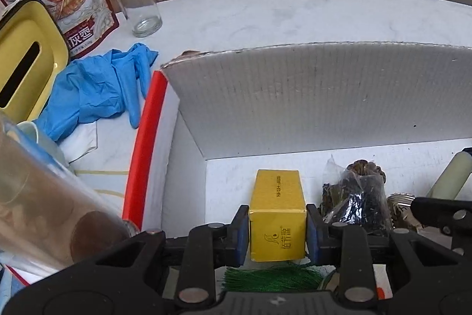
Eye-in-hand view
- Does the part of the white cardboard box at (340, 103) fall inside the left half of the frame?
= no
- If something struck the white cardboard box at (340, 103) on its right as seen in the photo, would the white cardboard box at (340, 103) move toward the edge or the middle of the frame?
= the middle
